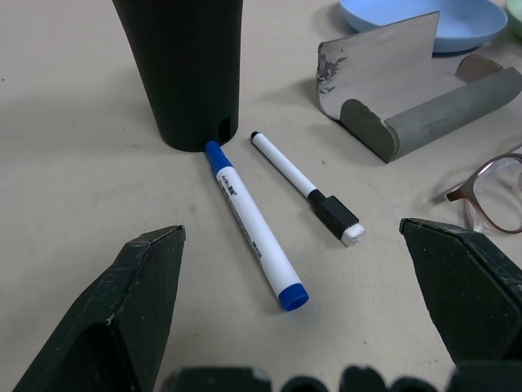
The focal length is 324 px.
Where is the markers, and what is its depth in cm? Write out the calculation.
Pixel: (256, 237)
Endpoints: (242, 230), (264, 219)
Size in pixels = √((264 - 242)² + (230 - 219)²) = 25 px
True size ≈ 1.2 cm
Depth = focal length · true size / size in pixels = 324 · 1.2 / 25 = 15.6 cm
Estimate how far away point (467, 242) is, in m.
0.074
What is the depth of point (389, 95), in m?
0.260
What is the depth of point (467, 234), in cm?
7.7
